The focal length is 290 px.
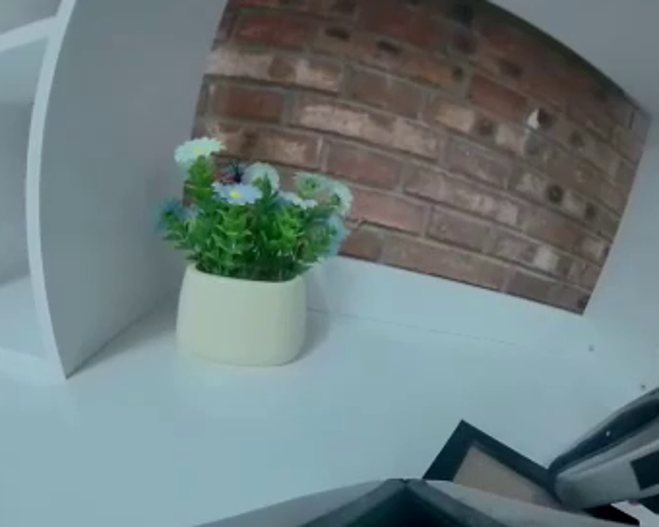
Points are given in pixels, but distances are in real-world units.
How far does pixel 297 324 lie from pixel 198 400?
0.112 meters

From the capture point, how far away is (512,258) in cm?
47.4

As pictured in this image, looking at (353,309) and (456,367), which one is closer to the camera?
(456,367)

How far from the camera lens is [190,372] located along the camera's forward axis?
0.762ft

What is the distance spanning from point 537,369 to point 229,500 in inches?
15.82

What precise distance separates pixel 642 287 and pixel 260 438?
0.568 meters

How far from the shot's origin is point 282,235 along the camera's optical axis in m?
0.278

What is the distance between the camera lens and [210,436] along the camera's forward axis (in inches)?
6.61

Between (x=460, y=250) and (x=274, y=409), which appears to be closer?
(x=274, y=409)

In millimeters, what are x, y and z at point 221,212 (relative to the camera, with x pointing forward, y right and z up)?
(239, -84, 42)

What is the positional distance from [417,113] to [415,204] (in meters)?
0.141

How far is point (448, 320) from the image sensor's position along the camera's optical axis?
41.2 centimetres

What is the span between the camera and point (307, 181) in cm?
31.9

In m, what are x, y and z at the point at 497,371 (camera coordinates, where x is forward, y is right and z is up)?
(0.303, 0.206, -0.127)

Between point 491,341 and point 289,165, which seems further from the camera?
point 289,165

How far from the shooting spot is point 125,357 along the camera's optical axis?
0.775 ft

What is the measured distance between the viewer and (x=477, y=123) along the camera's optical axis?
43.1 cm

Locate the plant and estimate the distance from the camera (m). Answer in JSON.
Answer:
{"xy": [247, 266], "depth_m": 0.262}
